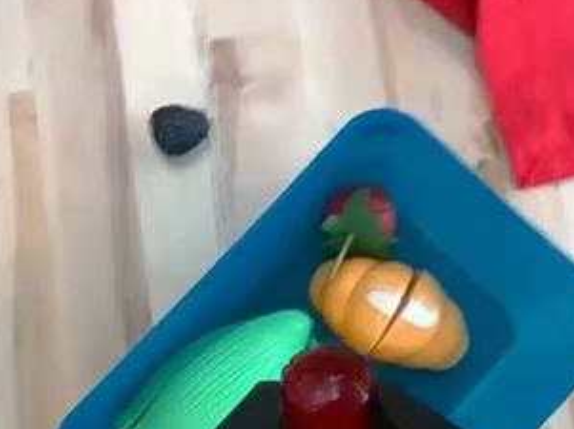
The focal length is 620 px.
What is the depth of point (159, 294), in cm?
28.9
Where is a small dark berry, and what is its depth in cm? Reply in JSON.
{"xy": [178, 121], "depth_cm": 27.9}
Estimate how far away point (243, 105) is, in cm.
29.6
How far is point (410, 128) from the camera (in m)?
0.232
